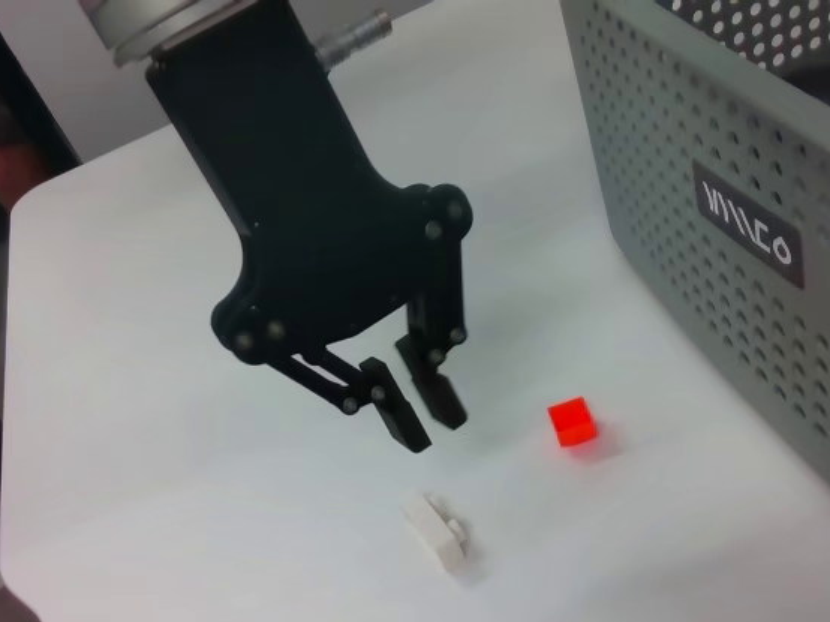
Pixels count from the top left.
- Quick one: tapping the small white block at pixel <423, 517> to move it farther from the red block at pixel <576, 427>. left or right side, as seen in the image?
- right
- Someone sees this photo directly on a screen. Which half, right or left, should they look at to find the red block at pixel <576, 427>?
- right
